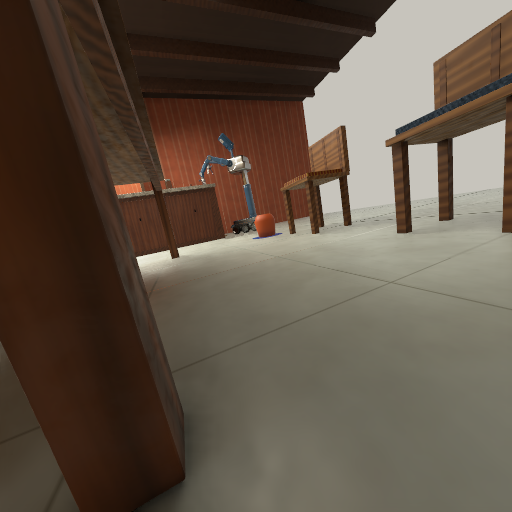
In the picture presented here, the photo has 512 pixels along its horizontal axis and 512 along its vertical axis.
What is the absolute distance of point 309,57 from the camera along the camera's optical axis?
409.1 cm

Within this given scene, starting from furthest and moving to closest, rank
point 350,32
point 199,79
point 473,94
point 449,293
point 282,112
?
point 282,112 → point 199,79 → point 350,32 → point 473,94 → point 449,293

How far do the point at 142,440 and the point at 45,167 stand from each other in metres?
0.20

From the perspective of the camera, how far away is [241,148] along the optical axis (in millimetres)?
5277

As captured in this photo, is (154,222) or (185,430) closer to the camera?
(185,430)

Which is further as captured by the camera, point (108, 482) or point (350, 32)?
point (350, 32)

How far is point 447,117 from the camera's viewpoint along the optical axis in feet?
2.42

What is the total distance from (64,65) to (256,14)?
4330 millimetres

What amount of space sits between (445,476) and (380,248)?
0.78m

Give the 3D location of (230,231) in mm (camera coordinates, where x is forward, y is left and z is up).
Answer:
(5391, 696, 669)

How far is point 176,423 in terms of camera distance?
188 mm

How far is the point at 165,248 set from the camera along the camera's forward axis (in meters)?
3.16

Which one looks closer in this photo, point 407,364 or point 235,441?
point 235,441

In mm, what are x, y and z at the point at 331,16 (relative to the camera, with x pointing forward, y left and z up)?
(3227, -1233, 3912)

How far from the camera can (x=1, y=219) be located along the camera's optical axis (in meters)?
0.12

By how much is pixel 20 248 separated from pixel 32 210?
2.4 centimetres

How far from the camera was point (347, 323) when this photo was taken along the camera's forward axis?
13.72 inches

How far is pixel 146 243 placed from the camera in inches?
119.90

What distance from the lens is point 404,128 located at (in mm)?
897

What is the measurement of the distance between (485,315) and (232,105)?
6286 millimetres

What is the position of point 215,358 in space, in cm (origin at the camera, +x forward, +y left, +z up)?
(32.4, 6.6, -16.8)

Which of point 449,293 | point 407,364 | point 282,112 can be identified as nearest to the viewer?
point 407,364

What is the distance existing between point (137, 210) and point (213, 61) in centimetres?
302.1
